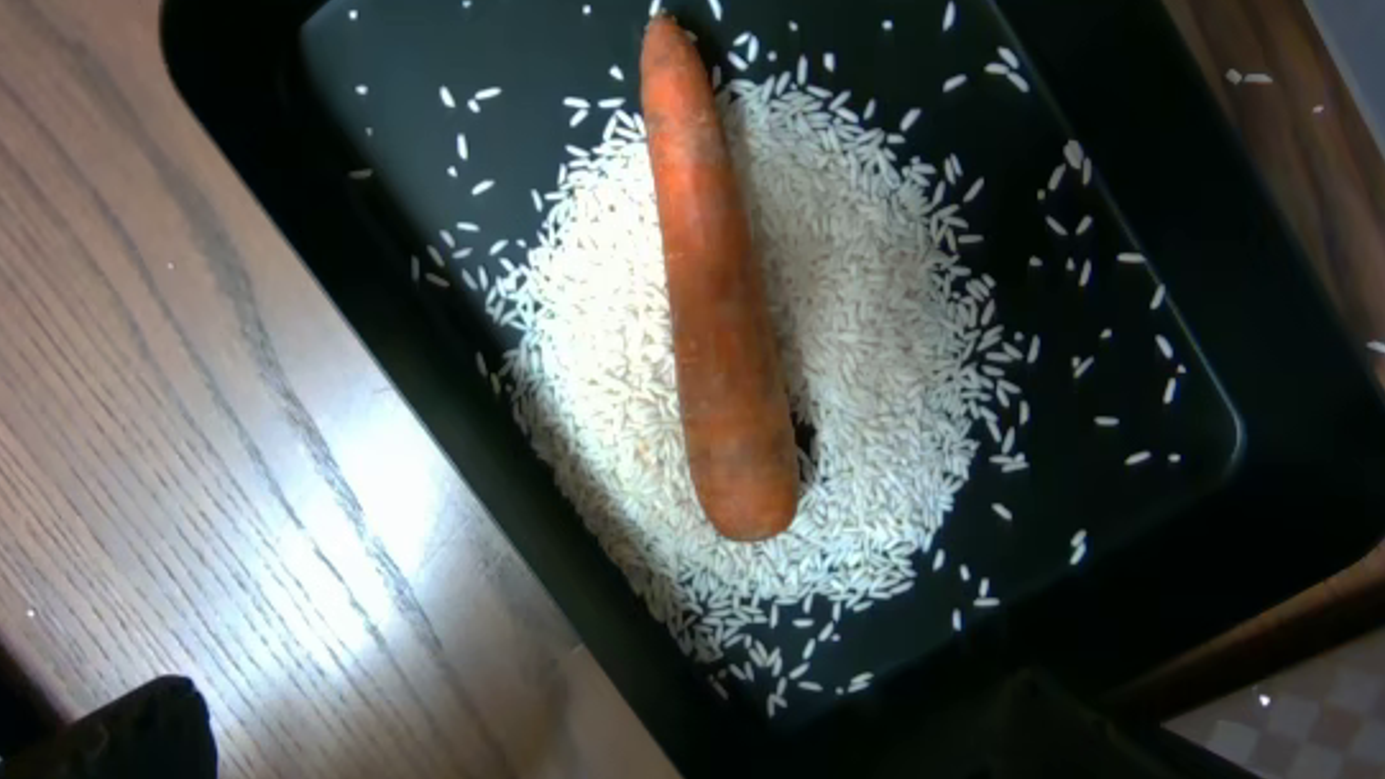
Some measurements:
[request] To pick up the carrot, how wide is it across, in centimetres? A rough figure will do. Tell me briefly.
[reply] Roughly 2cm.
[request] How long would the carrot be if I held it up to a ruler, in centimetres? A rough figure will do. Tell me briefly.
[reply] About 13cm.
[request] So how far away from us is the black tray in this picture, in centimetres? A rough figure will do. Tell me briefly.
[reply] Close to 21cm.
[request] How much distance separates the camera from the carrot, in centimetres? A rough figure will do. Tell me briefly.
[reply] Roughly 21cm from the viewpoint.
